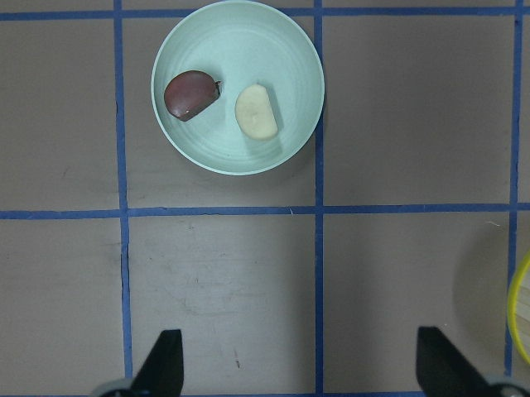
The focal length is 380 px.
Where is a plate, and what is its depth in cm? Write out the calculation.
Position in the image: (245, 43)
Edges: (160, 126), (315, 48)
Apparent span = √((315 − 160)² + (126 − 48)²) = 174 px
Actual span ≈ 20.0 cm
Distance from the camera = focal length × actual span ÷ apparent span = 380 × 20.0 ÷ 174 = 43.7 cm
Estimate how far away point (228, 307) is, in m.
0.481
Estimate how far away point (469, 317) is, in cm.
48.3
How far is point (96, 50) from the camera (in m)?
0.464
